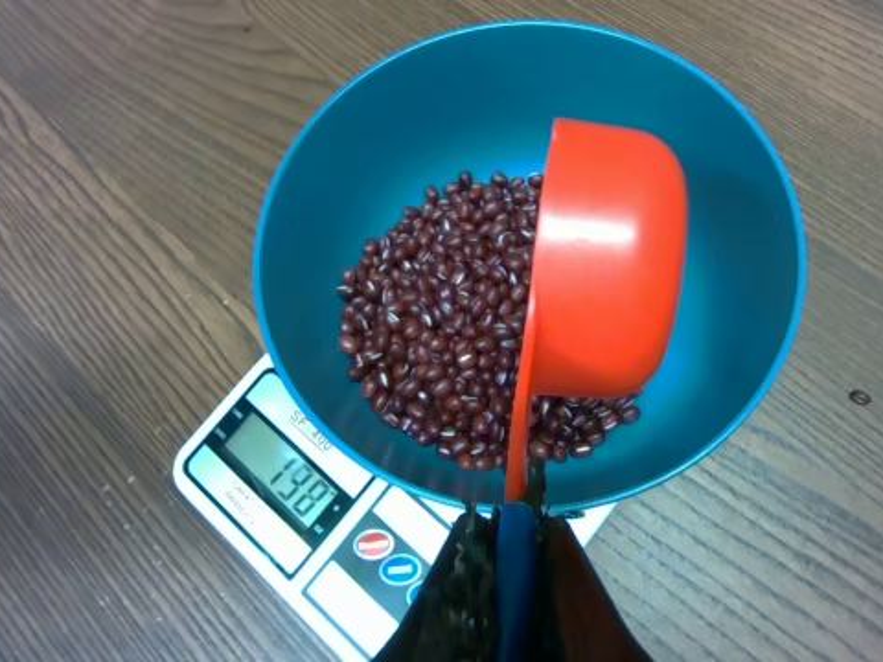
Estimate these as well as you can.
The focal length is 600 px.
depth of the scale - 23 cm
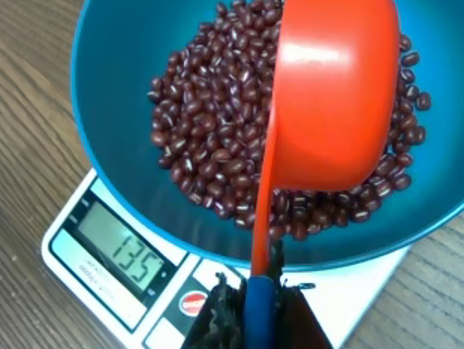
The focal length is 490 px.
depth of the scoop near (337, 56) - 12 cm
